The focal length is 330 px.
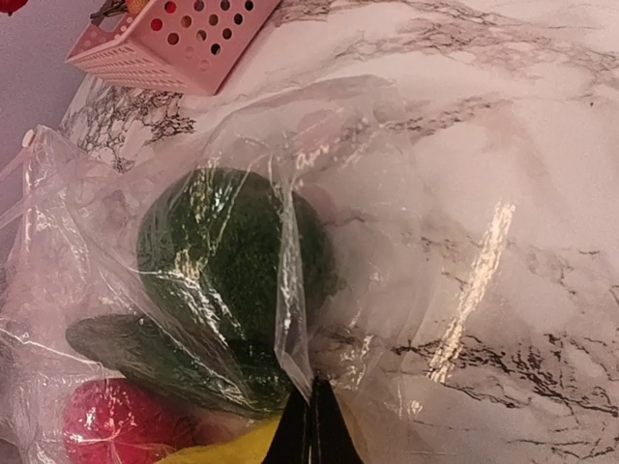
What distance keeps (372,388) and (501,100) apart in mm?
130

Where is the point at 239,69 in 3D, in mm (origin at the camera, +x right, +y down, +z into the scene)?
(-45, -117, 222)

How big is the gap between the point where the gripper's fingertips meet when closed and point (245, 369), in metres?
0.023

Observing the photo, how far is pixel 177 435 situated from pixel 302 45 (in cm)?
22.6

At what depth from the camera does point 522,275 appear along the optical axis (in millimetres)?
99

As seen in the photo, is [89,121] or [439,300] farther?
[89,121]

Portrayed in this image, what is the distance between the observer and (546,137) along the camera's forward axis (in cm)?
10.4

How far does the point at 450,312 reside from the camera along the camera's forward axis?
10.9cm

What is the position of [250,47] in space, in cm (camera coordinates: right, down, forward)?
(-3.8, -13.6, 22.4)

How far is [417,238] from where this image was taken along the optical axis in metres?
0.124

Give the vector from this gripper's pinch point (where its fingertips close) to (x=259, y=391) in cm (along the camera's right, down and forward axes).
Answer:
(-1.5, 0.3, 1.0)

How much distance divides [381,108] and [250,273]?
0.099 m

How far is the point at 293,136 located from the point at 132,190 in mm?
150

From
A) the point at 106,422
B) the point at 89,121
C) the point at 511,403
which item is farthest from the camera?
the point at 89,121

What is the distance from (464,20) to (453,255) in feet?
0.411

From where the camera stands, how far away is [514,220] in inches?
4.14

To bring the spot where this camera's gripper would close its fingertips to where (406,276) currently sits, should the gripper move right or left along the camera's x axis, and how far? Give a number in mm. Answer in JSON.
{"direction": "right", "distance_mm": 39}

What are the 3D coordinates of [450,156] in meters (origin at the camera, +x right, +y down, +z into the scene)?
(0.061, -0.030, 0.125)

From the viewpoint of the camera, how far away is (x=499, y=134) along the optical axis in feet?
0.380

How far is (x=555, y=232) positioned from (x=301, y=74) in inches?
6.23

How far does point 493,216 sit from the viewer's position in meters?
0.110

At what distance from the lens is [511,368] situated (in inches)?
3.60

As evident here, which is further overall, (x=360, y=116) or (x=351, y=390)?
(x=360, y=116)

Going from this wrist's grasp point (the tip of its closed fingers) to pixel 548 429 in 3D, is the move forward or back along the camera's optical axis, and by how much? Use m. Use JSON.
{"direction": "back", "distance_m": 0.017}

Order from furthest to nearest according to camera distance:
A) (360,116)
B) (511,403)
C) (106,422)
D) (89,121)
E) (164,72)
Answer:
(89,121), (164,72), (360,116), (106,422), (511,403)

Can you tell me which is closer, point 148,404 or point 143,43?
point 148,404

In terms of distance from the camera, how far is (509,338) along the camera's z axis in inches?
3.74
